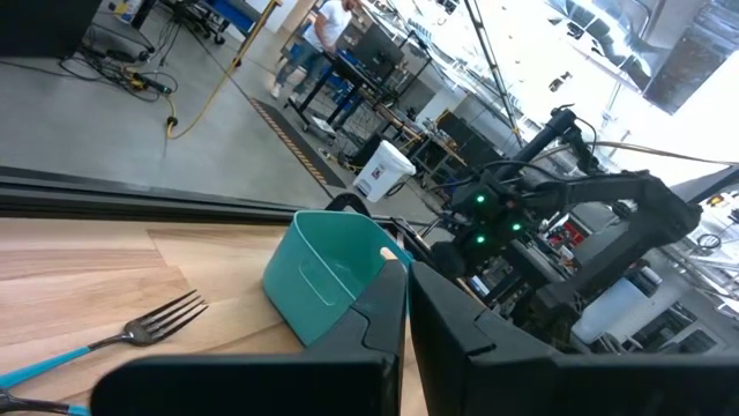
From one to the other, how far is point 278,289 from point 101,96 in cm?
246.9

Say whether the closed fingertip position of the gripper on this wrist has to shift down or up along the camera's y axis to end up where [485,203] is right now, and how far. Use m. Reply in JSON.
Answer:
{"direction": "up", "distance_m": 0.032}

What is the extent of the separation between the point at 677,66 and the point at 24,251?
13.855 ft

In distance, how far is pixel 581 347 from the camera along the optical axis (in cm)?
101.9

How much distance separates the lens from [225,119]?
10.561 feet

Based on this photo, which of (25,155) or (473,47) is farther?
(473,47)

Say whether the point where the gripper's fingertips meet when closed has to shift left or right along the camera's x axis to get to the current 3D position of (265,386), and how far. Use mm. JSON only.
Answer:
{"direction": "left", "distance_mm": 20}

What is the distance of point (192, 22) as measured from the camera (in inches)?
166.02

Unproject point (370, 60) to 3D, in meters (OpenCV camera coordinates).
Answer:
(-0.028, -1.695, 4.181)

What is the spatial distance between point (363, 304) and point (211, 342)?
0.25 meters

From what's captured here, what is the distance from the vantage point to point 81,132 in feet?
5.92

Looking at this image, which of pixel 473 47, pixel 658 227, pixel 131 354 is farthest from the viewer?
pixel 473 47

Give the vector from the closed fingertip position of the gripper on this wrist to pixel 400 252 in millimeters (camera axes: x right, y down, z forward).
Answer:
(26, 34, 385)

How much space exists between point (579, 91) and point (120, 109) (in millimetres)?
4415

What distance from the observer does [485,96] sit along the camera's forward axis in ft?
15.15

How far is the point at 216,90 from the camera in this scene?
11.626 ft

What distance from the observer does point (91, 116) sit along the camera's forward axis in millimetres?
1961

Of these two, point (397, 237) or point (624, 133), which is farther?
point (624, 133)

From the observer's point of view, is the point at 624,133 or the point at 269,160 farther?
the point at 624,133

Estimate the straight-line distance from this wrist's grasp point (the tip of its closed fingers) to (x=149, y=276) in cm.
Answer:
25.9

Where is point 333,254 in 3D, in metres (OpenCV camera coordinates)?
(-0.050, 0.055, 0.479)

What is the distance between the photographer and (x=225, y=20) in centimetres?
434.1

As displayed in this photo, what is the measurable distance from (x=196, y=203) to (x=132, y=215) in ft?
0.21

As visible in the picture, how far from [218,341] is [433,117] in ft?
15.72

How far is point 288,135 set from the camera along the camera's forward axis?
3.99 metres

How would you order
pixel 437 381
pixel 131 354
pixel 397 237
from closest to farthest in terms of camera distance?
pixel 437 381, pixel 131 354, pixel 397 237

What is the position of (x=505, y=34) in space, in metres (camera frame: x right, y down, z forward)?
(1.562, -2.096, 4.378)
